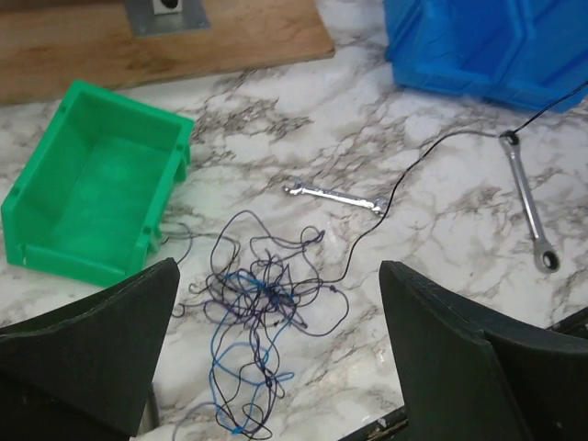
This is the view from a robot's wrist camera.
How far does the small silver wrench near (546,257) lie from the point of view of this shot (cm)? 53.1 centimetres.
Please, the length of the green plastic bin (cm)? 18.0 centimetres.
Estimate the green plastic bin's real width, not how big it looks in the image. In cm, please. 12.3 centimetres.
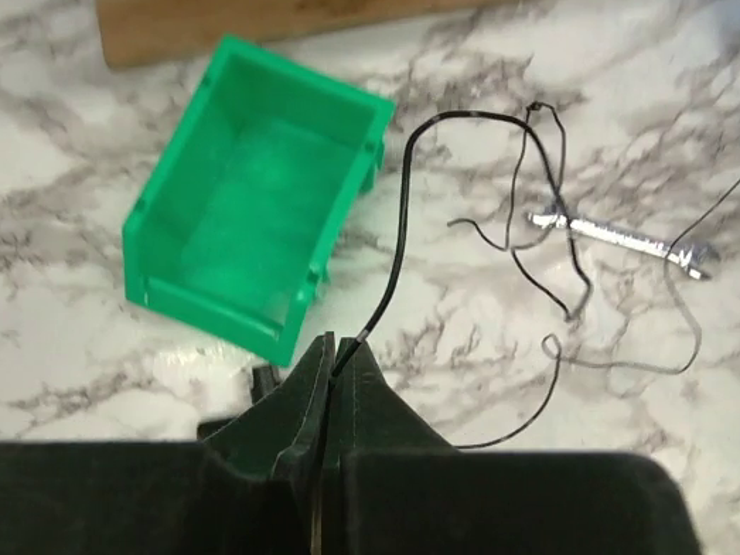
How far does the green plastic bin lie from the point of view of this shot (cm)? 40.9 centimetres.
